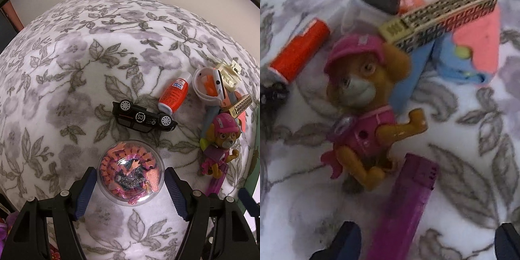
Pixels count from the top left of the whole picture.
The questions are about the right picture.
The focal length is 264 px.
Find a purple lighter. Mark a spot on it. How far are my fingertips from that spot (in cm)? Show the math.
Where the fingertips would meet: pixel (427, 229), depth ≈ 12.9 cm
Purple lighter: pixel (399, 224), depth ≈ 13.6 cm
Forward = object depth − fingertip depth = 13.6 − 12.9 = 0.7 cm
Right of the fingertips ≈ -1.4 cm
Down from the fingertips ≈ -0.1 cm
Total distance = √(forward² + right² + down²) = √(0.7² + (-1.4)² + (-0.1)²) = 1.6 cm
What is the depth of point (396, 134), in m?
0.127
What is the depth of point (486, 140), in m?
0.156
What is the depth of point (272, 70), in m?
0.154
